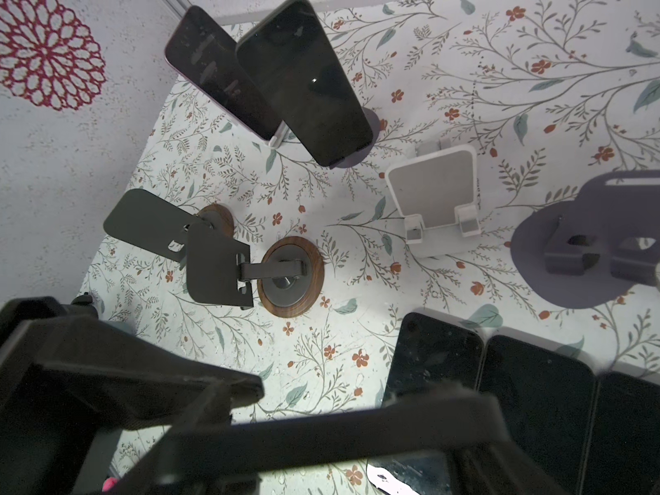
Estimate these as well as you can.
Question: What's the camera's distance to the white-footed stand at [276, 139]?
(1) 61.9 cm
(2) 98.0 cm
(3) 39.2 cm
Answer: (3)

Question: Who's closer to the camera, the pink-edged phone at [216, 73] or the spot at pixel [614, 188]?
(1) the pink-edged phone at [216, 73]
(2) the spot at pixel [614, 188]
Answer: (2)

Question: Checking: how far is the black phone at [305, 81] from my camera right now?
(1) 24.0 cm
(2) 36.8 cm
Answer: (1)

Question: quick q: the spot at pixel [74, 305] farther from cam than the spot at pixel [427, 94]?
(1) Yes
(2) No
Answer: (1)

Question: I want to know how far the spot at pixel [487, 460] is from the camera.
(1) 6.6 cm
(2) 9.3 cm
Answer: (1)

